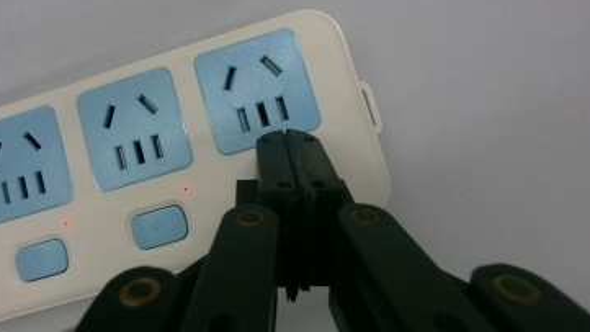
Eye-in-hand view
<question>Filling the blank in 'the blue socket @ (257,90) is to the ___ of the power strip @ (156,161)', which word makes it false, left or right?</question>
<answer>left</answer>
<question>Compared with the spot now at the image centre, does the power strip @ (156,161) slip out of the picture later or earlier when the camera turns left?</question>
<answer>later</answer>
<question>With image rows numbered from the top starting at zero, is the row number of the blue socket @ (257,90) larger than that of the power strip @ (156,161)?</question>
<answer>no</answer>
